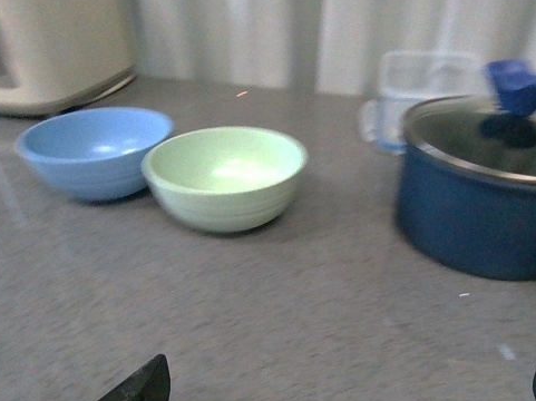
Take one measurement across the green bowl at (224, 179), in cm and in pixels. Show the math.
Physical size ≈ 12.2 cm
Edge pixels: (146, 179), (299, 179)
Size in pixels = 299 − 146 = 153 px
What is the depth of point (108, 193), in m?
0.40
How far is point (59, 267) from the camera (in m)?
0.35
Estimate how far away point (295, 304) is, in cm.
31.7
